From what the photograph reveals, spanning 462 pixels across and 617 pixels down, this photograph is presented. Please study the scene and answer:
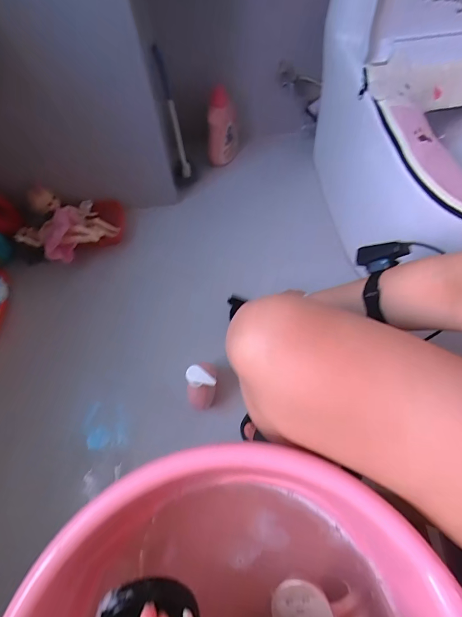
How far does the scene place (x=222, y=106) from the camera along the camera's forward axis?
0.990 m

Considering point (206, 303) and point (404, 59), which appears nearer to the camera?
point (404, 59)

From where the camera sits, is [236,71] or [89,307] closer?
[236,71]

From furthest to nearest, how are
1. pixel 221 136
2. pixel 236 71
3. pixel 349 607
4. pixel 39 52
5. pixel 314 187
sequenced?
pixel 314 187, pixel 221 136, pixel 236 71, pixel 39 52, pixel 349 607

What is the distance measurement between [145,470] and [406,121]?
2.459ft

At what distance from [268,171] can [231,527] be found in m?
1.144

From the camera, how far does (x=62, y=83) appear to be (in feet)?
2.394

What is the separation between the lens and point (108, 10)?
57.7 cm

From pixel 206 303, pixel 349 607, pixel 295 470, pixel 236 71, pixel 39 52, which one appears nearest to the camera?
pixel 295 470

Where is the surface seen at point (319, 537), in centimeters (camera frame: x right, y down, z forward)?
(11.2, 28.9, 41.4)

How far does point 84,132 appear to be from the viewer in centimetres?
83.5

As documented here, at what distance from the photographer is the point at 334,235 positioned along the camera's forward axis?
123.8 cm

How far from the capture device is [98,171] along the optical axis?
3.040ft

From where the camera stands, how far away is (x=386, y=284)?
1.472 ft

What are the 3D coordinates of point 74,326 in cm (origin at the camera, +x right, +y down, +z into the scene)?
(-53.8, 6.2, 112.7)

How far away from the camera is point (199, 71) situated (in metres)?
0.939

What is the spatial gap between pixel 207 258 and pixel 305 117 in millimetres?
611

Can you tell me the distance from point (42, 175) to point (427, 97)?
959 millimetres

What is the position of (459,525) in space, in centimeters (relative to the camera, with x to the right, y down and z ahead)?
(23.1, 21.9, 33.1)

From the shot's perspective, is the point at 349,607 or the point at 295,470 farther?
the point at 349,607

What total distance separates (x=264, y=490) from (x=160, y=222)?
3.047 ft

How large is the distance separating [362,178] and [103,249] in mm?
853

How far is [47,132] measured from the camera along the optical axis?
81.4 cm
